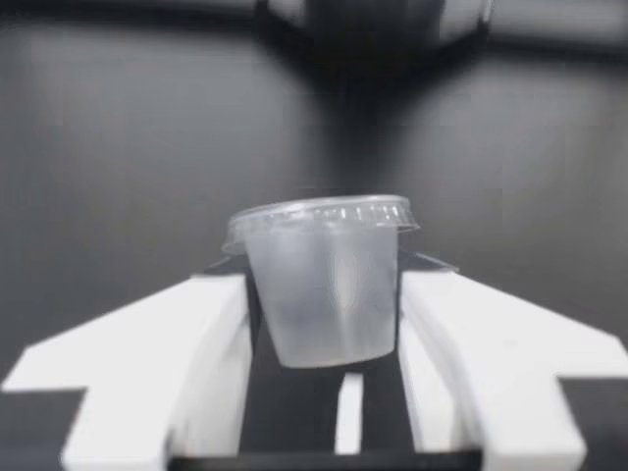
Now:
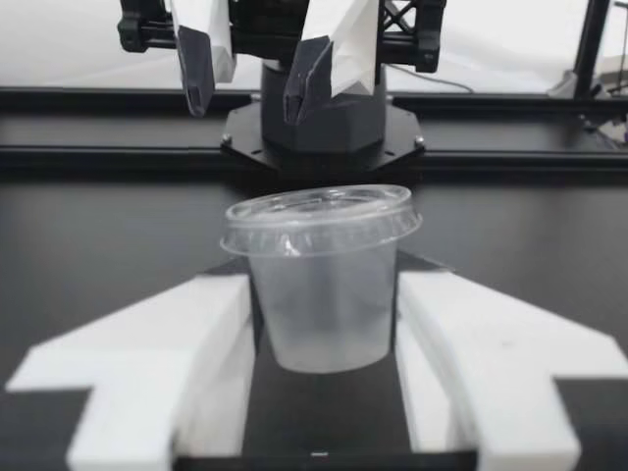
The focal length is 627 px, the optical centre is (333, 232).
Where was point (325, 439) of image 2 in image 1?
[357, 367]
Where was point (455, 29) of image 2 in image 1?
out of view
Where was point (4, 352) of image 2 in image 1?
[3, 234]
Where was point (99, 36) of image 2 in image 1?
out of view
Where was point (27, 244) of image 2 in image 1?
[34, 113]
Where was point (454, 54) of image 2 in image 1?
out of view
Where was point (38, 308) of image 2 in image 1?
[43, 187]
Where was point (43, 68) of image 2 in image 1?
out of view
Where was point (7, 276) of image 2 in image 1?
[10, 147]
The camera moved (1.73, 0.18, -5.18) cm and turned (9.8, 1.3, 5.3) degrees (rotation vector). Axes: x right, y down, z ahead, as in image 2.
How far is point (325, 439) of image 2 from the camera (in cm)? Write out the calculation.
In image 1: (357, 367)
Lens distortion: small
Corrected for the turn = (357, 367) rotated by (-9.8, -1.3, -5.3) degrees = (362, 482)
Parallax in y = 482 − 439 = 43 px
Pixels from centre = 482 − 232 = 250 px
Depth = (focal length × move down − pixels from centre × move ahead) / parallax = (627 × 0.18 − 250 × (-5.18)) / 43 = (112.86 − (-1295)) / 43 = 1407.86 / 43 = 32.7 cm
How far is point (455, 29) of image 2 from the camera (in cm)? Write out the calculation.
In image 1: out of view, so can't triangulate
Depth by eye ≈ 84.9 cm
